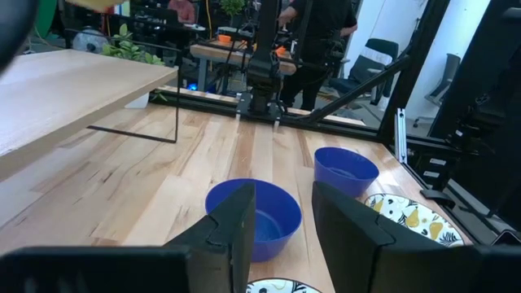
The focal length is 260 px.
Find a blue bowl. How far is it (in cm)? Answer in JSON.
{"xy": [355, 170], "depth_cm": 54.1}
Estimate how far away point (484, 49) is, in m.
2.259
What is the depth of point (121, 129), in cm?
56.9
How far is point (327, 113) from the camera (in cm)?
76.1
